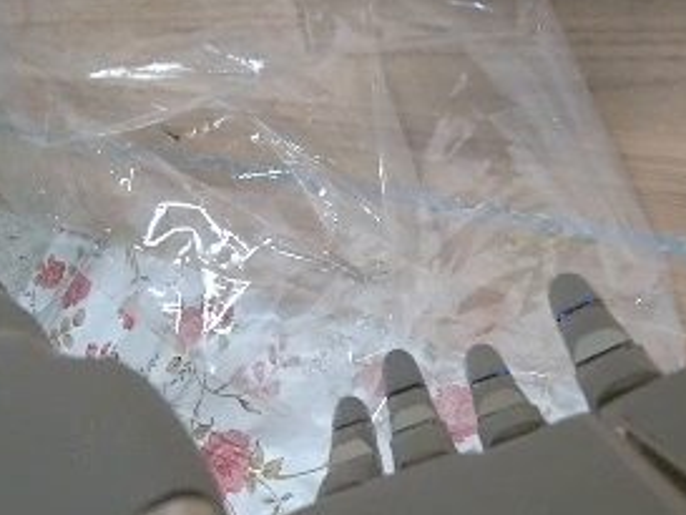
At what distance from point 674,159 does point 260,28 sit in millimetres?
183

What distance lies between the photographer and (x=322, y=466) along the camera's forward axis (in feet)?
1.958

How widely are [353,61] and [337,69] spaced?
0.011 metres

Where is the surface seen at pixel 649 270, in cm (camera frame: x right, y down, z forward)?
(16.5, 0.7, 30.3)

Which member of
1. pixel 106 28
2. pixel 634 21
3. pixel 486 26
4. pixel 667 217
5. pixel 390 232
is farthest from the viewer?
pixel 390 232

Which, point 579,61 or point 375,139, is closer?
point 579,61

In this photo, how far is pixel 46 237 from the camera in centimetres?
104.5

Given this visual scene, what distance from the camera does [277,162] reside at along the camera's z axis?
358mm

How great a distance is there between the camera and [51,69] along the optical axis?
15.41 inches

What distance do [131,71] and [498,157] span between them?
21.9 cm

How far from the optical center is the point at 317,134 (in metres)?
0.310

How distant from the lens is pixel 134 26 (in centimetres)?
30.5

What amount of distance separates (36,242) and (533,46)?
103.1cm

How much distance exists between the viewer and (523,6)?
209 millimetres

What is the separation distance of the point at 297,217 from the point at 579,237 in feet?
0.669

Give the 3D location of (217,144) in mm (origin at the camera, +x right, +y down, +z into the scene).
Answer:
(-83, -67, 375)

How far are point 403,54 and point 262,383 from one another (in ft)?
1.640

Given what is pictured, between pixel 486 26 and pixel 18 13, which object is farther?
pixel 18 13

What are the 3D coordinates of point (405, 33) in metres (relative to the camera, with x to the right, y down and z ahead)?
(0.026, -0.083, 0.241)

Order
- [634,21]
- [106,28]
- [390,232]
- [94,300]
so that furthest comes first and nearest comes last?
[94,300] → [390,232] → [106,28] → [634,21]

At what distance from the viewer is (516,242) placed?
0.310 m

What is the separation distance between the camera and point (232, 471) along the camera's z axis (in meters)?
0.635

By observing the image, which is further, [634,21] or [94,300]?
[94,300]
